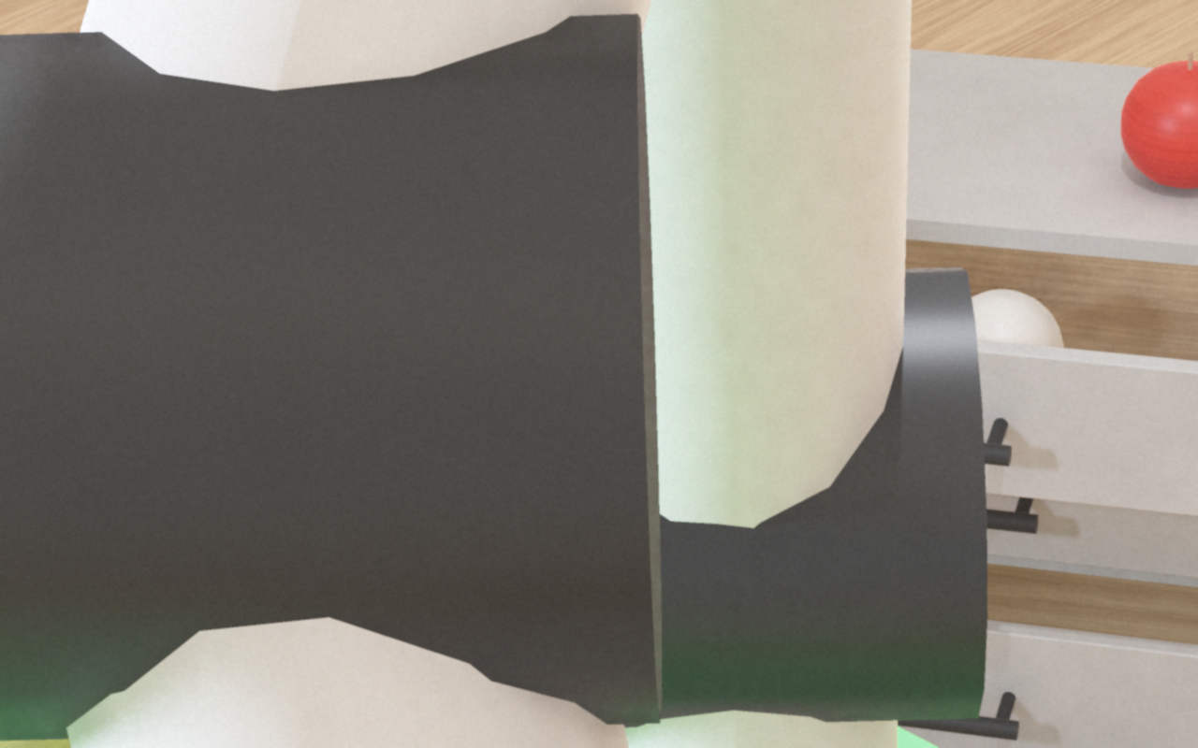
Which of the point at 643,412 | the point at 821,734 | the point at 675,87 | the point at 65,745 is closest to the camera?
the point at 643,412

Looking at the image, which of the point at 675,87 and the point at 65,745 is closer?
the point at 675,87

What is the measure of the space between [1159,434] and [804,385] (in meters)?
1.29

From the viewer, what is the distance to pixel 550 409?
0.37 meters

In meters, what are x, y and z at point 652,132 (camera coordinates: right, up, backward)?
(0.008, 0.036, -0.538)

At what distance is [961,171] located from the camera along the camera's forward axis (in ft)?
6.53

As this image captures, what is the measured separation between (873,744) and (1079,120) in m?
1.43

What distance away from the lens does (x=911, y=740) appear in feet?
2.94

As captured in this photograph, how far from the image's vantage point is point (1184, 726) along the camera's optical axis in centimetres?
198.5

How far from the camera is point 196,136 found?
1.238ft

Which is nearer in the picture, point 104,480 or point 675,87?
point 104,480

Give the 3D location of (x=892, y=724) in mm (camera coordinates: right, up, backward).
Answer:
(54, -64, -654)

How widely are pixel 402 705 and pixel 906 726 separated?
1.68 metres

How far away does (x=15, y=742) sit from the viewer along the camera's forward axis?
0.79 m

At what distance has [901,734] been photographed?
898 millimetres

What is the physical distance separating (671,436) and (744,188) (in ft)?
0.19

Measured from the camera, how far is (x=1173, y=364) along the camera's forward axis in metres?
1.83

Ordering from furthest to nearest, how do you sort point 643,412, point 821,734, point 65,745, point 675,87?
point 65,745, point 821,734, point 675,87, point 643,412

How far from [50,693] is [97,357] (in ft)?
0.13

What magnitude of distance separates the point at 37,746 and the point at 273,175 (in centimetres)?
44.4

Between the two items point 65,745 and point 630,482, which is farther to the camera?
point 65,745

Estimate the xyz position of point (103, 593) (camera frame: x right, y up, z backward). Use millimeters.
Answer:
(-52, -23, -375)

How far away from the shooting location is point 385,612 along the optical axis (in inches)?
14.83
